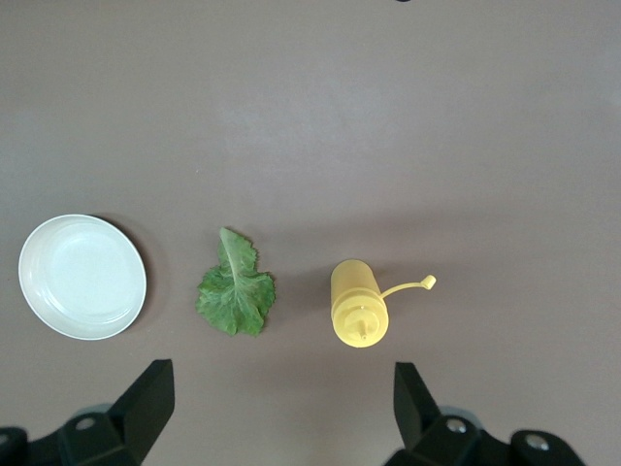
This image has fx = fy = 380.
Operator: When the yellow squeeze bottle at pixel (359, 306) is pulled away from the leaf, which side of the yellow squeeze bottle at pixel (359, 306) goes first, right or left?
Robot: right
Operator: Scanning the image right to left, which of the yellow squeeze bottle at pixel (359, 306) or the leaf would the arm reach last?
Robot: the leaf
